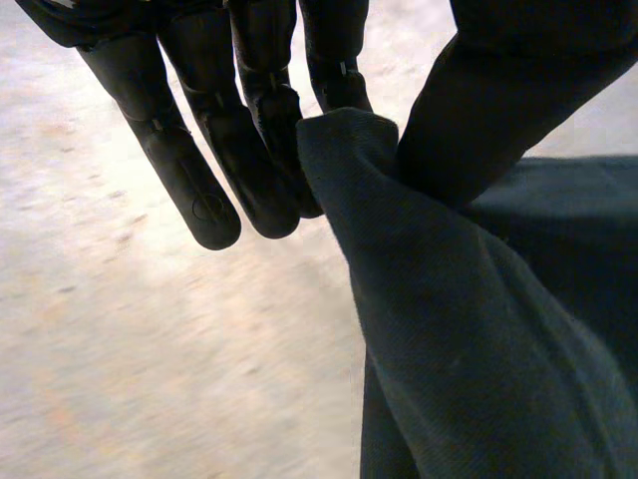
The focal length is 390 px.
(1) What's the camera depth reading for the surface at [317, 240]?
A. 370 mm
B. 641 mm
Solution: B
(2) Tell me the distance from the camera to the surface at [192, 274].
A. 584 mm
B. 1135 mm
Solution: A
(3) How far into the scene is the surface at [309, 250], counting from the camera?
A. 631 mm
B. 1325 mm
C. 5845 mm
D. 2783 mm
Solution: A
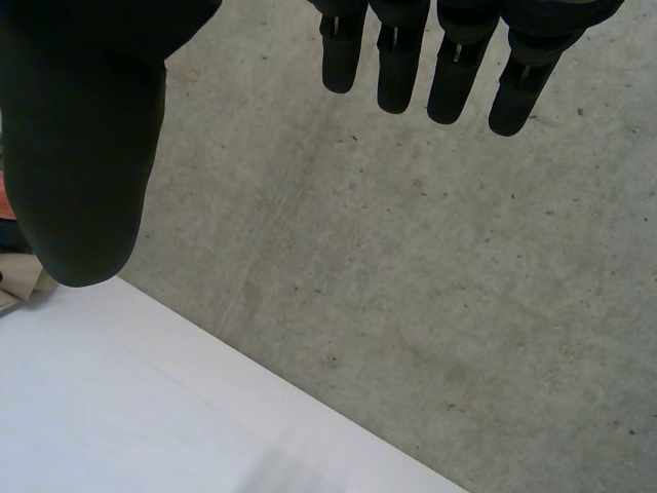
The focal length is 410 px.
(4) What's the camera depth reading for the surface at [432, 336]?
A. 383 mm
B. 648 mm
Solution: B
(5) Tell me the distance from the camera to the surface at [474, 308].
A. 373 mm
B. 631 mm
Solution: B
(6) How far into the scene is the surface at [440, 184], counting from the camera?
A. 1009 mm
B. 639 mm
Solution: B
